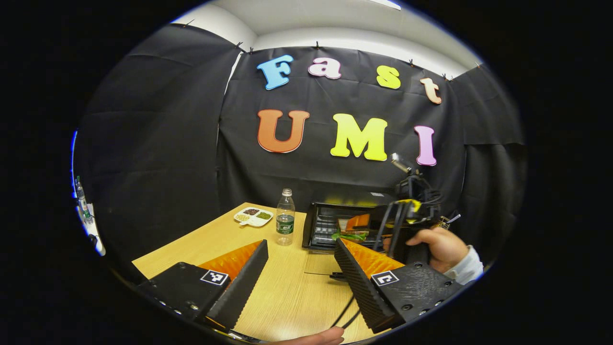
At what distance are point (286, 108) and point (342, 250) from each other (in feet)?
2.92

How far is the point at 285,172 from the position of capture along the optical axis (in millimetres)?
852

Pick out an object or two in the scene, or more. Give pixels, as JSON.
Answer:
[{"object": "wooden table", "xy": [287, 297]}, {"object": "water bottle", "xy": [286, 216]}]

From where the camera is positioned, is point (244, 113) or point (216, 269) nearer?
point (216, 269)

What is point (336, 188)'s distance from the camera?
83.8 cm

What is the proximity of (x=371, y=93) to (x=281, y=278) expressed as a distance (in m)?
1.12

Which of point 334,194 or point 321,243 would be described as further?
point 334,194

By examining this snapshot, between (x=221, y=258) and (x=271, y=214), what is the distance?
601mm

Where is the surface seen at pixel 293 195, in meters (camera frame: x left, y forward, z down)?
(0.065, 0.856, 0.132)

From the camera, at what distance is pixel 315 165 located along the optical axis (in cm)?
84.5

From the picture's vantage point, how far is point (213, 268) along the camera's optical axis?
0.07 m

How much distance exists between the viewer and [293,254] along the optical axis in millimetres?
421

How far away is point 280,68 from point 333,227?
3.596 ft

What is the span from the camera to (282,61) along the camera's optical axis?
0.76 meters

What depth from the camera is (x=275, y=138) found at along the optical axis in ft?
2.75

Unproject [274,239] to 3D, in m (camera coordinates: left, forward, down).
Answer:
(0.108, 0.488, 0.259)

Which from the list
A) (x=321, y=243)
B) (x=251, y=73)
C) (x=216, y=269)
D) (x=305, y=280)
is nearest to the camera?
(x=216, y=269)

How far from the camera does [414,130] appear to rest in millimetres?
759
